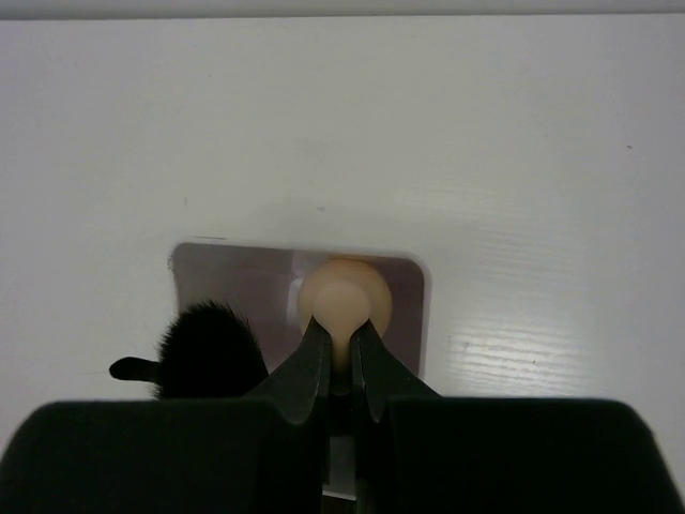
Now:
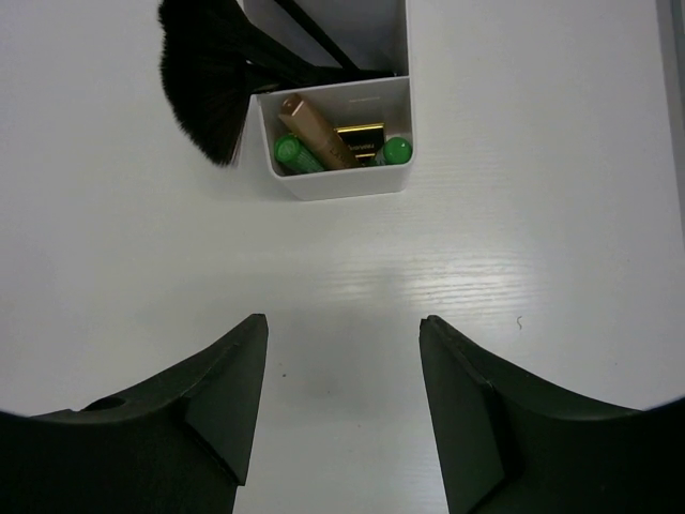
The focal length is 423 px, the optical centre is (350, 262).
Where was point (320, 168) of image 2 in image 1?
out of view
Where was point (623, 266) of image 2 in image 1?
out of view
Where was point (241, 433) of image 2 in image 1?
on the gripper
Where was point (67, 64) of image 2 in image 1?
[50, 255]
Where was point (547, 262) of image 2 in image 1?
out of view
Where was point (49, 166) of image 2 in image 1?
[10, 370]
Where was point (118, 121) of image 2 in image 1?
[89, 336]
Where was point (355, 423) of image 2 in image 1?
out of view
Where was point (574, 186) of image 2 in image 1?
out of view
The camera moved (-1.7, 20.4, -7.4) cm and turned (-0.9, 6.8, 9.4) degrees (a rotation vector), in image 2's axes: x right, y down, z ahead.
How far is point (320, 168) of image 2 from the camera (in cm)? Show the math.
Same point in image 1: out of view, so can't triangulate
Depth by eye ≈ 28.9 cm
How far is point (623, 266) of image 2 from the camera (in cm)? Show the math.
Same point in image 1: out of view, so can't triangulate
Depth by eye ≈ 31.6 cm
